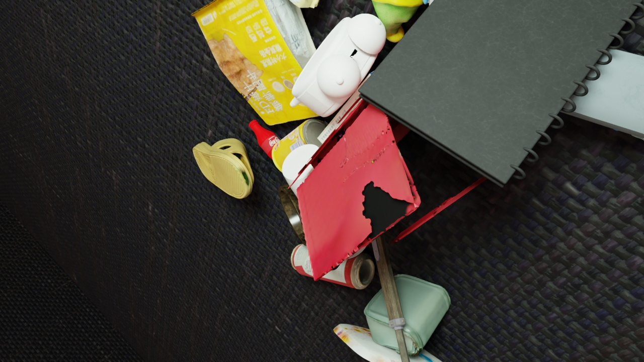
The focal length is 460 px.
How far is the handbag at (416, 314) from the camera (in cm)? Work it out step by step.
Edge pixels: (425, 280), (382, 345)
Actual size ≈ 13.1 cm
Size in pixels = √((425 - 382)² + (345 - 280)²) = 78 px
Distance = focal length × actual size / size in pixels = 460 × 13.1 / 78 = 77.3 cm
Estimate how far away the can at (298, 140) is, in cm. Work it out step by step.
Edge pixels: (272, 160), (327, 123)
Actual size ≈ 11.2 cm
Size in pixels = √((327 - 272)² + (160 - 123)²) = 66 px
Distance = focal length × actual size / size in pixels = 460 × 11.2 / 66 = 78.1 cm
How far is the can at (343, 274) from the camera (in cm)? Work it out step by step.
Edge pixels: (290, 260), (375, 272)
Actual size ≈ 16.5 cm
Size in pixels = √((375 - 290)² + (272 - 260)²) = 86 px
Distance = focal length × actual size / size in pixels = 460 × 16.5 / 86 = 88.3 cm
